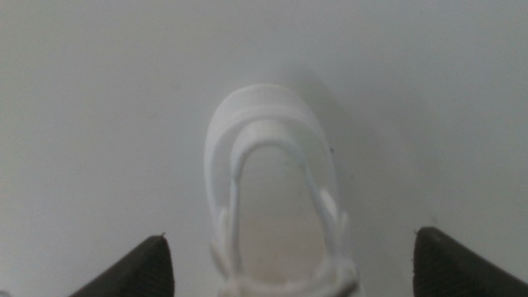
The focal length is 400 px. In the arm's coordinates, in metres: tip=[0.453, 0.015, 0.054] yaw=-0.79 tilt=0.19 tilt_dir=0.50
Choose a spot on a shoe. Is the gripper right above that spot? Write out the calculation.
Shoe: pixel (277, 202)
Spot straight below the gripper: (289, 213)
Offset right in the picture ≈ -0.004 m
Offset up in the picture ≈ 0.004 m
Picture right, in the arm's axes = (cos(yaw), sin(yaw)) = (cos(-0.79), sin(-0.79)) = (0.704, -0.710)
Picture up, in the arm's axes = (-sin(yaw), cos(yaw)) = (0.710, 0.704)
Move = offset right * picture right + offset up * picture up = -0.004 * (0.704, -0.710) + 0.004 * (0.710, 0.704) = (0.000, 0.006) m
Goal = tip + move = (0.453, 0.015) + (0.000, 0.006) = (0.453, 0.021) m
Distance to move = sqrt(0.000^2 + 0.006^2) = 0.006 m
Lined up (within 0.02 m)? 0.006 < 0.02, so yes
